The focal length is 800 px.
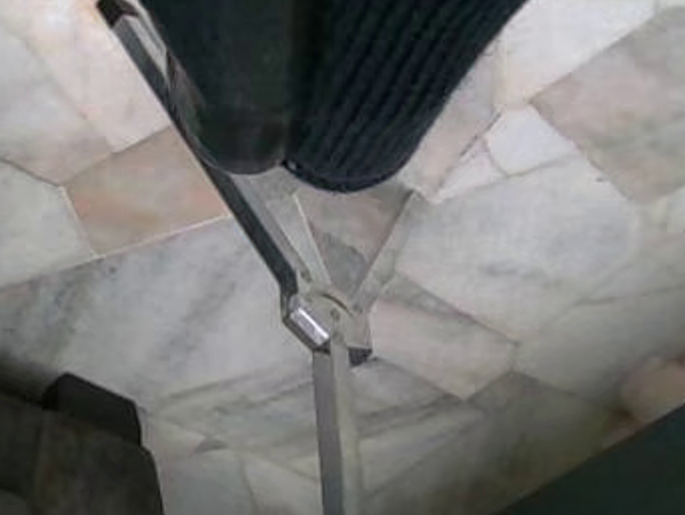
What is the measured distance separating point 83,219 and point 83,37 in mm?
226

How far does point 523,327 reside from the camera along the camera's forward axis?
3.738 ft

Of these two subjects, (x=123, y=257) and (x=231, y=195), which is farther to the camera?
(x=123, y=257)

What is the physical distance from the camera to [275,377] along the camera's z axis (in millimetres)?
1128

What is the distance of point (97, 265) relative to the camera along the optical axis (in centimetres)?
93.7

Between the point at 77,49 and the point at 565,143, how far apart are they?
54.7cm

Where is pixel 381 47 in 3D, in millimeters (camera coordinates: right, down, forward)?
(3, -18, 67)

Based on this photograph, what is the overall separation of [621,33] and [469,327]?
1.465 feet

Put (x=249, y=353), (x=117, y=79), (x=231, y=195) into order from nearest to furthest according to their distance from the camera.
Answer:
1. (x=231, y=195)
2. (x=117, y=79)
3. (x=249, y=353)

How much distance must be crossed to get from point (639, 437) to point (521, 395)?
0.32m

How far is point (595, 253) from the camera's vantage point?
3.476 ft

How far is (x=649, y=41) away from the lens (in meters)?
0.86

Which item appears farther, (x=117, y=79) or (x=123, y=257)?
(x=123, y=257)

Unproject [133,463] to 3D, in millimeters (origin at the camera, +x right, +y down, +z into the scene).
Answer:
(-268, 263, 1017)

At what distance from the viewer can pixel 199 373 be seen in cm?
109.6

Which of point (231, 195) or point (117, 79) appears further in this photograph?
point (117, 79)

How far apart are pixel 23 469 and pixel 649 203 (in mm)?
808

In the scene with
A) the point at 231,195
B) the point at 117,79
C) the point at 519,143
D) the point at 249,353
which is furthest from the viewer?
the point at 249,353

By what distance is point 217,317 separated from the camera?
1.03 m

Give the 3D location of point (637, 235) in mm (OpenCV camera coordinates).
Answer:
(374, -29, 1048)

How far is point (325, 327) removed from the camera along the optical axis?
590 mm

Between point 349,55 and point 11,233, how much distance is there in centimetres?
90.0

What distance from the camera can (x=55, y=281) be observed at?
943 millimetres
